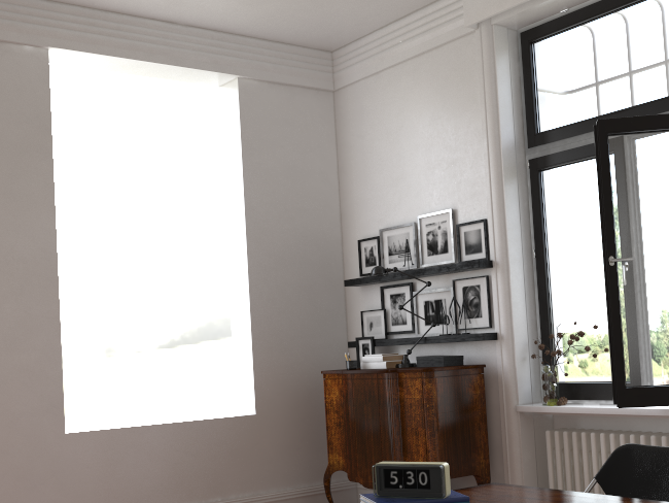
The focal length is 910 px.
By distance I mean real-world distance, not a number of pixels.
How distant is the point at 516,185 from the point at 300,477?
2938 millimetres

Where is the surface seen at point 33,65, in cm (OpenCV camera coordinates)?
(-216, -133, 649)

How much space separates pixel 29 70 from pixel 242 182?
192 cm

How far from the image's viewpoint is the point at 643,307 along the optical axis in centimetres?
565

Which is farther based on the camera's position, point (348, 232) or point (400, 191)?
point (348, 232)

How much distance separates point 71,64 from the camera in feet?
22.8

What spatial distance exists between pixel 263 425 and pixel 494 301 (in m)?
2.12

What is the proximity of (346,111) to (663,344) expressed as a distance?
11.7 ft

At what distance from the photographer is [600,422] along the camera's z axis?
6.47 metres

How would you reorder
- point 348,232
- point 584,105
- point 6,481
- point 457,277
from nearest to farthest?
1. point 6,481
2. point 584,105
3. point 457,277
4. point 348,232

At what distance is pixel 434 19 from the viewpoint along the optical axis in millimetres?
7246

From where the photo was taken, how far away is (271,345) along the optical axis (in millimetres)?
7497

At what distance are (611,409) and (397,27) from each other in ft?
11.4

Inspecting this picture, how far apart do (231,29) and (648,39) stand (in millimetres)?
3167

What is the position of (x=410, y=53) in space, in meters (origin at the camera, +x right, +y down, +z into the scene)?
(0.59, -1.57, 7.45)

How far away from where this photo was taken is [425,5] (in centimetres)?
732

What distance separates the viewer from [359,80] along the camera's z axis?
314 inches

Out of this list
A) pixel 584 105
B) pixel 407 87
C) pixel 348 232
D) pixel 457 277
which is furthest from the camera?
pixel 348 232

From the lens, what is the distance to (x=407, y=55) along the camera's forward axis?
7.48 meters

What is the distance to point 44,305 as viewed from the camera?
6.32m

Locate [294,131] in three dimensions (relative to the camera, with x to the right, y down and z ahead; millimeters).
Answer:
(-346, -1026, 7922)

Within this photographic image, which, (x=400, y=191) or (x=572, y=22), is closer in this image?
(x=572, y=22)

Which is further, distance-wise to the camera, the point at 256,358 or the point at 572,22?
the point at 256,358
